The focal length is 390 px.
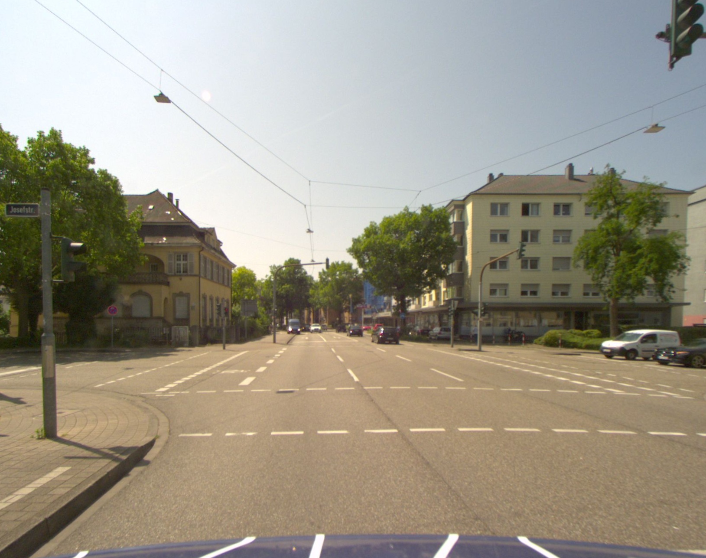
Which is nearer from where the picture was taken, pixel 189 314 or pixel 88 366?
pixel 88 366

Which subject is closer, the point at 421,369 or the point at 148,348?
the point at 421,369

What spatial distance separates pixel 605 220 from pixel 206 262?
3569 centimetres

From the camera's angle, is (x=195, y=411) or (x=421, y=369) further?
(x=421, y=369)

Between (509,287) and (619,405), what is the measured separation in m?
36.0

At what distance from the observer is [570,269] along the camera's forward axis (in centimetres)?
4452

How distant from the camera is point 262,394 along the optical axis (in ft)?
31.7

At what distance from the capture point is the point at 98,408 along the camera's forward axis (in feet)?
27.2

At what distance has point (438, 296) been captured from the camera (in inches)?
2233

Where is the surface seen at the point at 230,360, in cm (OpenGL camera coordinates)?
(-625, -408, -1900)

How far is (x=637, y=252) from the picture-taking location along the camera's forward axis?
111 ft

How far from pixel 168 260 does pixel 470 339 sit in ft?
96.9

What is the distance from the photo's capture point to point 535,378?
44.0 feet

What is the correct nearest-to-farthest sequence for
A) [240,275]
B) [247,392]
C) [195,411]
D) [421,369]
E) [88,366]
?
[195,411] → [247,392] → [421,369] → [88,366] → [240,275]

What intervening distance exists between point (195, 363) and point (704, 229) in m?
64.4

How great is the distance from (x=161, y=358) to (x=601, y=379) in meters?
19.8

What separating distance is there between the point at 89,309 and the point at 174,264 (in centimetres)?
1010

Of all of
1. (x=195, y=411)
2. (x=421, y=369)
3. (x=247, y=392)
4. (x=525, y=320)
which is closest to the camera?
(x=195, y=411)

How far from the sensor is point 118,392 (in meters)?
10.2

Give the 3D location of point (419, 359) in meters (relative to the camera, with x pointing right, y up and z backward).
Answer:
(3.15, -3.97, -19.18)

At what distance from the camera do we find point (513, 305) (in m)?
43.1

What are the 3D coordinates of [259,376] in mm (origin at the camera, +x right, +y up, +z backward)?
(-3277, -3355, -13023)

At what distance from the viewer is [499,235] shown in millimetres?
44345
